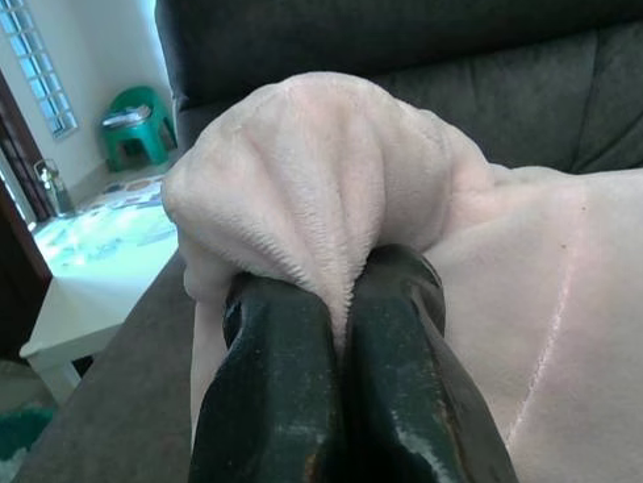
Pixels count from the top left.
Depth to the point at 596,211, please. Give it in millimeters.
Approximately 115 millimeters.
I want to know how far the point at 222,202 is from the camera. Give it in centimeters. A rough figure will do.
Depth: 9 centimeters.
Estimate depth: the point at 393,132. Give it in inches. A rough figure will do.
The point at 393,132 sits about 4 inches away.
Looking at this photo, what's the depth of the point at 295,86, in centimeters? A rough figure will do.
Depth: 10 centimeters.
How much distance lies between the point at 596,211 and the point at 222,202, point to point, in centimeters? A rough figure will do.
8 centimeters
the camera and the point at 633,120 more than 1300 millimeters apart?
nope
